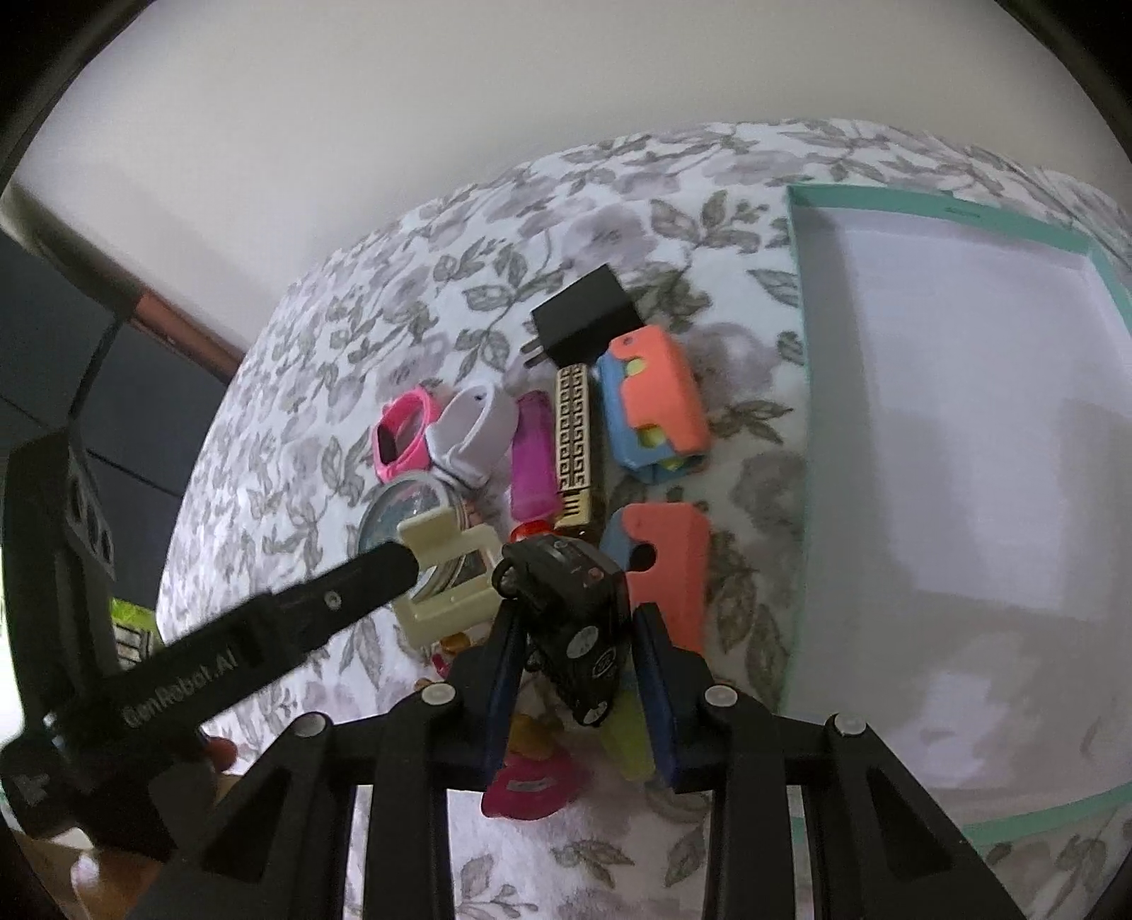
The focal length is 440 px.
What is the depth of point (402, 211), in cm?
48.7
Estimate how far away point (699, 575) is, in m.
0.147
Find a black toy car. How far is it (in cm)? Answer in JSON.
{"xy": [569, 620], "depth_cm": 10.2}
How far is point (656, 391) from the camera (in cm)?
17.4
